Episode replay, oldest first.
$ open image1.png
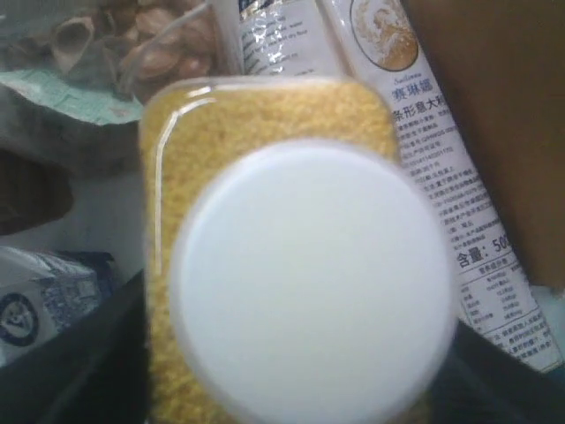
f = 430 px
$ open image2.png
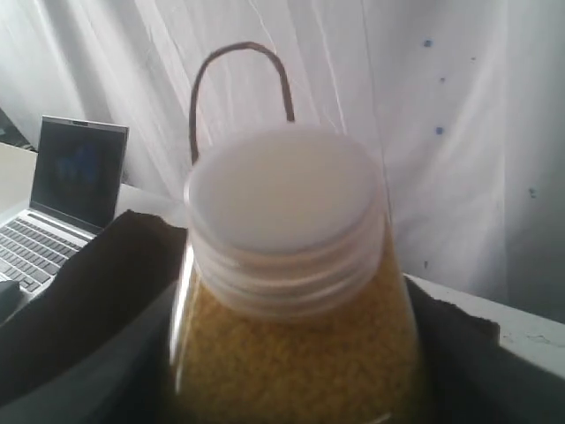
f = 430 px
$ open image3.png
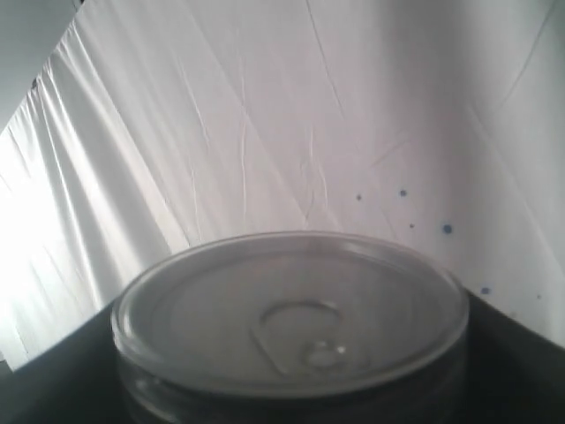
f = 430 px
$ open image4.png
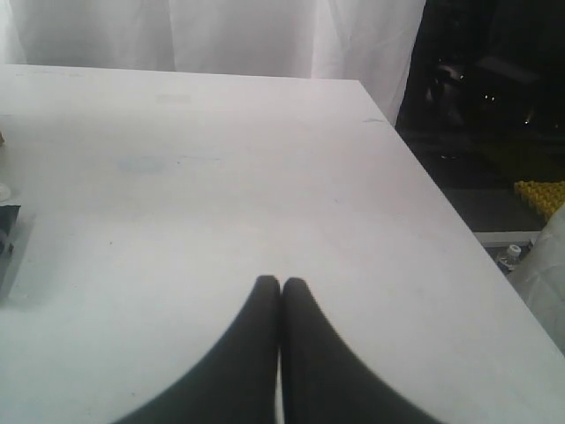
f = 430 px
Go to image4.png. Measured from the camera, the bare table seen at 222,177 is 47 cm away.
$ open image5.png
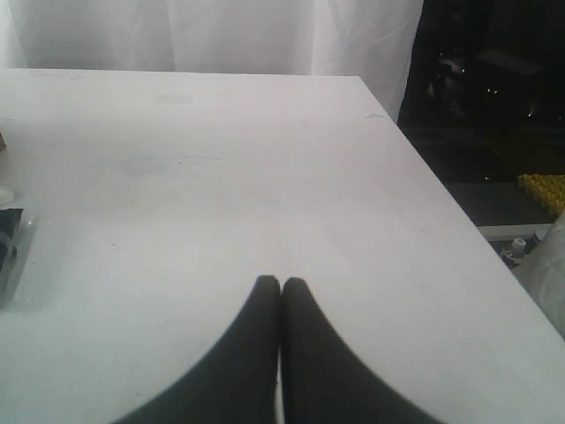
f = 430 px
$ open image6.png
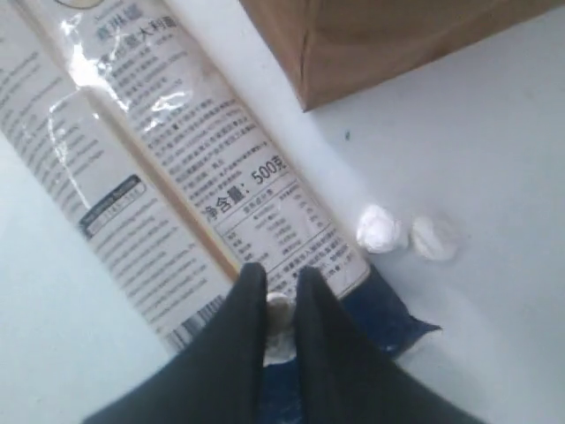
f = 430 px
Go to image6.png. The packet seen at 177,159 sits 17 cm from the camera.
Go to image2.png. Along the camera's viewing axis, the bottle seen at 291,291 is 8 cm out.
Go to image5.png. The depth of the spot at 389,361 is 29 cm.
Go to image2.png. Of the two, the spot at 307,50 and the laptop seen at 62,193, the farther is the laptop seen at 62,193.
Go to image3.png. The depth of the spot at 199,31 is 58 cm.
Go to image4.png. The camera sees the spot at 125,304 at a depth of 32 cm.
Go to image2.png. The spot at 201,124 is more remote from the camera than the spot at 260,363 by 72 cm.
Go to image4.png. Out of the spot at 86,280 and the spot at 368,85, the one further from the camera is the spot at 368,85.
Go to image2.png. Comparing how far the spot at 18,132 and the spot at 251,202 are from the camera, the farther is the spot at 18,132.
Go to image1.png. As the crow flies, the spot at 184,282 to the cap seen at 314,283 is 2 cm.
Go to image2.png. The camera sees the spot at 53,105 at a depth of 114 cm.
